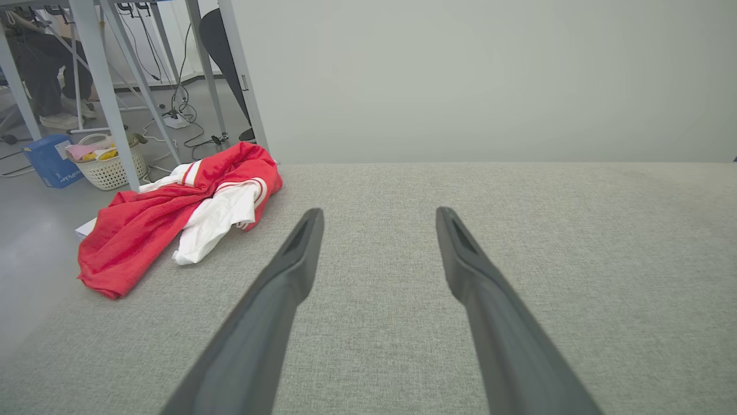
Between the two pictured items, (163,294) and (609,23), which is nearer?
(163,294)

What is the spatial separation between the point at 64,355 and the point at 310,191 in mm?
267

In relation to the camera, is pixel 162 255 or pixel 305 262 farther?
pixel 162 255

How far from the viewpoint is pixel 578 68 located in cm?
51.6

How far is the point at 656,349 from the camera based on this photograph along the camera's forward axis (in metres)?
0.18

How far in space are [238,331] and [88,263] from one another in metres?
0.31

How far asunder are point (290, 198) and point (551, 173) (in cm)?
34.9

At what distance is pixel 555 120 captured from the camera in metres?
0.57

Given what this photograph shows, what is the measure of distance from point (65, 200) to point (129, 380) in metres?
1.27

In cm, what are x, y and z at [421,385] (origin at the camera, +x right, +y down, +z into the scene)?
(3.4, 12.1, 17.7)

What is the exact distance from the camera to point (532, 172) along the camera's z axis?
38.5cm

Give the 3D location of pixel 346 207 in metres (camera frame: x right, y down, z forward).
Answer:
(-0.026, 0.012, 0.331)

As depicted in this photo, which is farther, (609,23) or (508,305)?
(609,23)

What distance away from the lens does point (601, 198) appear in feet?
1.05

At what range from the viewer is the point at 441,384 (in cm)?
17.7

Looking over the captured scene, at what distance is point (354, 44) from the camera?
0.54 metres

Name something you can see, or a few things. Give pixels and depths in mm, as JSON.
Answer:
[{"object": "garment", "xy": [173, 219], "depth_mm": 310}]

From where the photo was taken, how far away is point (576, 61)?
0.51 meters
